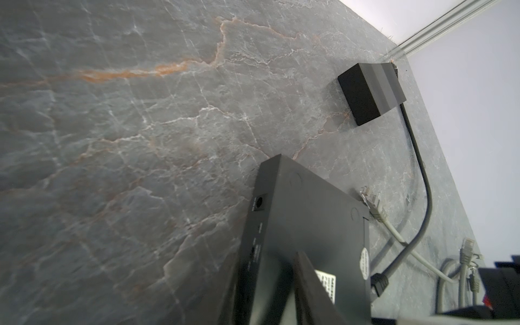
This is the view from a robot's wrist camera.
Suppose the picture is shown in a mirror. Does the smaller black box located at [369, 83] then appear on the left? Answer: Yes
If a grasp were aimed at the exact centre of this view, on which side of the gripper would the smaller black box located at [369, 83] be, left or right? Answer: Right
